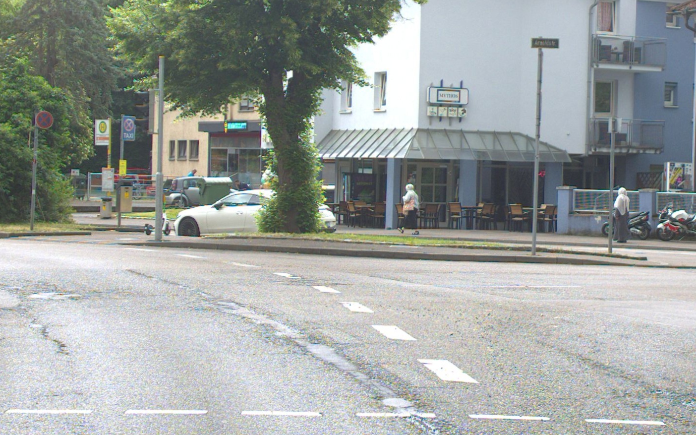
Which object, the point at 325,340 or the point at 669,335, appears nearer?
the point at 325,340

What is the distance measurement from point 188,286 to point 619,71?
40.1 metres

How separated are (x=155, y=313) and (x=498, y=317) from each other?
3699 millimetres

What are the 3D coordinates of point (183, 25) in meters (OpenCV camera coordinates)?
(-3.73, -4.34, 38.59)

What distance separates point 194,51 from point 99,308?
20.4m

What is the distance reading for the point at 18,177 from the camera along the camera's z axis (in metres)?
43.4

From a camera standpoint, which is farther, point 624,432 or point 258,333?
point 258,333

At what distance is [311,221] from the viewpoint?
38.9 meters

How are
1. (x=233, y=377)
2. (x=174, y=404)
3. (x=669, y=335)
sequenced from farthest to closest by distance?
(x=669, y=335) → (x=233, y=377) → (x=174, y=404)

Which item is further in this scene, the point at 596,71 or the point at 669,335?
the point at 596,71

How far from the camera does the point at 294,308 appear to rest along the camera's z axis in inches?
741

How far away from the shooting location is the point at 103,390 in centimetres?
1160

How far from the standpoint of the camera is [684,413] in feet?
36.8

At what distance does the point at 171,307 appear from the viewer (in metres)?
18.6

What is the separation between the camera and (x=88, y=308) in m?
18.3

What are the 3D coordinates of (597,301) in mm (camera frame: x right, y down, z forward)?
(3202, 1078, 21774)

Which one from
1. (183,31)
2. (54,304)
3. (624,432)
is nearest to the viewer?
(624,432)

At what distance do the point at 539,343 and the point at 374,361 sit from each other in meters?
2.66

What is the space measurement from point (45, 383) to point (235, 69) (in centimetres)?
2549

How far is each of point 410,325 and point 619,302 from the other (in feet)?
18.7

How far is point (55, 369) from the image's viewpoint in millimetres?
12769

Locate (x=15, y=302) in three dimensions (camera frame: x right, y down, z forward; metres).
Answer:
(-3.71, 0.94, 19.06)

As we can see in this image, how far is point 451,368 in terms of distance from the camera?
43.6 feet
